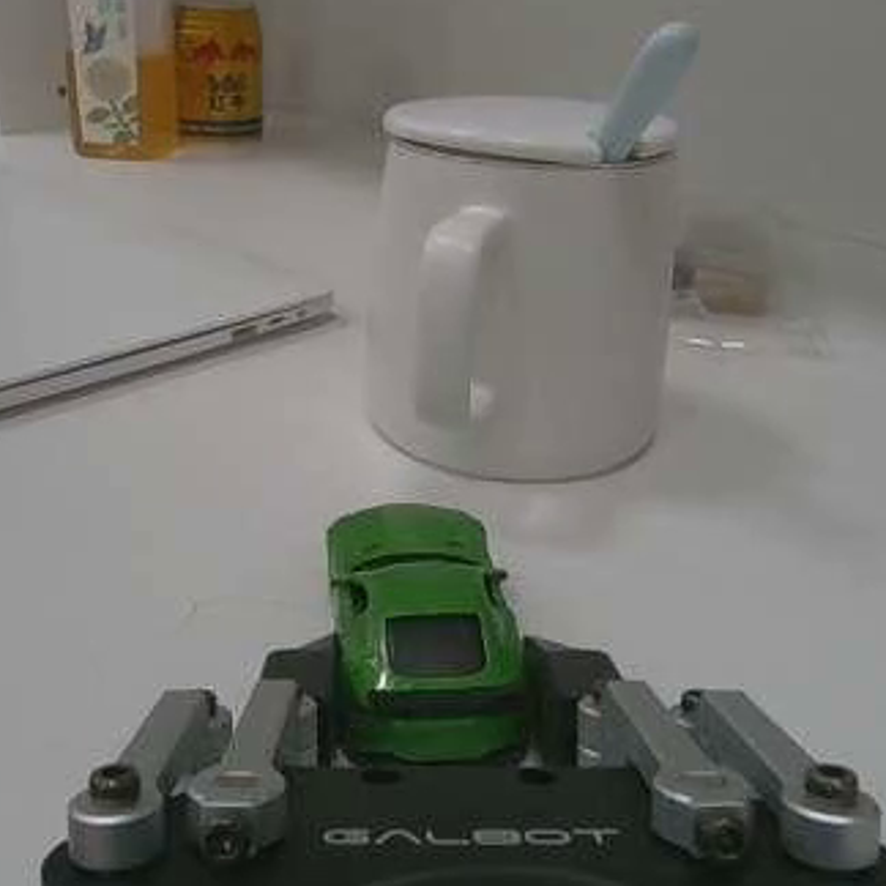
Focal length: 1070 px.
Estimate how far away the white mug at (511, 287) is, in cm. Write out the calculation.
Actual span ≈ 8.5 cm
Edges: (375, 277), (672, 299)
Apparent span = √((672 - 375)² + (299 - 277)²) = 298 px
Distance = focal length · actual span / apparent span = 1070 · 8.5 / 298 = 30.5 cm
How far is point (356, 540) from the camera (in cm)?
23.5
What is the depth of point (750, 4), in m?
0.570
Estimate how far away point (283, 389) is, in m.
0.360
